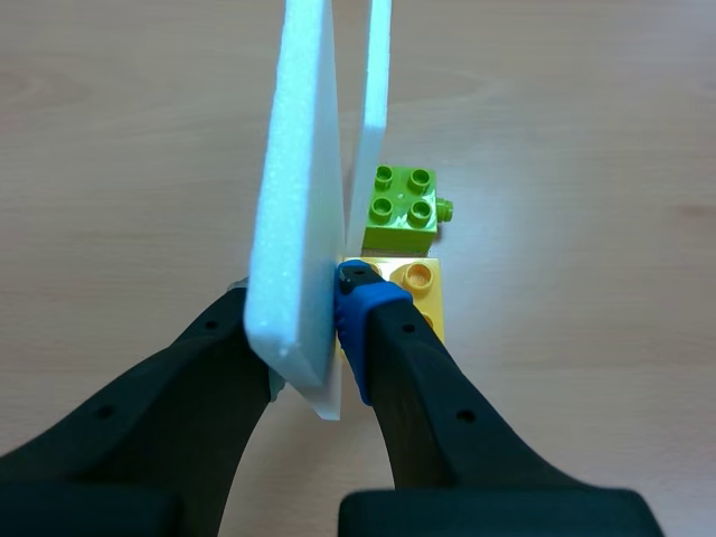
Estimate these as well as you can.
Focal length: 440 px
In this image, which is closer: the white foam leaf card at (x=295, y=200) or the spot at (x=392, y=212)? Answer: white foam leaf card at (x=295, y=200)
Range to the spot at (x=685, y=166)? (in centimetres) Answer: 23.4
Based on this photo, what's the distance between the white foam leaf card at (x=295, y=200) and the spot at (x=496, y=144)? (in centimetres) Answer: 18.8
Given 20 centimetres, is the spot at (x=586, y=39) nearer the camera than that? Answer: No
